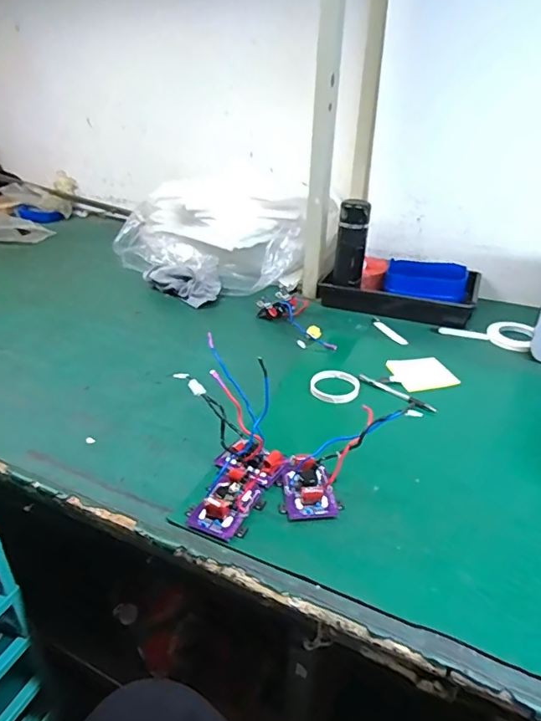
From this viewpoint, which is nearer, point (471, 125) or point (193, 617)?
point (193, 617)

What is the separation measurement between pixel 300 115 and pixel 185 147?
0.499 m

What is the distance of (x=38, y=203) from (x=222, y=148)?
811 mm

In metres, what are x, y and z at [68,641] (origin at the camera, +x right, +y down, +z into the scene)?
(-0.398, 0.553, 0.953)

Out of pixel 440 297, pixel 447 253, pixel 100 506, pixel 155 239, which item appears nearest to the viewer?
pixel 100 506

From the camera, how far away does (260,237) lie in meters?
1.298

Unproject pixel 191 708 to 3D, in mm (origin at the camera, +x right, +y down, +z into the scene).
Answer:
(-77, 337, 467)

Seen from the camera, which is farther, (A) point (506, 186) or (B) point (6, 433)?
(A) point (506, 186)

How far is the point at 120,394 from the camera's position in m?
0.908

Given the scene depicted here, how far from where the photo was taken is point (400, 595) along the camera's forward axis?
21.37 inches

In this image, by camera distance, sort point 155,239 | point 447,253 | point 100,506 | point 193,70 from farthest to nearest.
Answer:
point 193,70 → point 155,239 → point 447,253 → point 100,506

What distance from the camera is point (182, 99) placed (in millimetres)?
1819

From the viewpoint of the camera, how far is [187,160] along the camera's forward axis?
187.9 centimetres

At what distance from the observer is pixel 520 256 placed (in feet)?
4.219

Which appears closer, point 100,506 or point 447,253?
point 100,506

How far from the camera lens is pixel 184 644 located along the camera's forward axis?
33.61 inches

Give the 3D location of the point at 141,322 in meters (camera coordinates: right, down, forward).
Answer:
(-0.314, -0.092, 1.192)

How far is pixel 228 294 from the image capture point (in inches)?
52.12

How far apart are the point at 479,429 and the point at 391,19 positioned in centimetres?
97.6

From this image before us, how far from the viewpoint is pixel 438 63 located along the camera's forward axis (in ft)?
3.882

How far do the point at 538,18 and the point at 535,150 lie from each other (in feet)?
0.882

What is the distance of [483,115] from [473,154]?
0.089m

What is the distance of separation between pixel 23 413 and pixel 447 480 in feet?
2.376
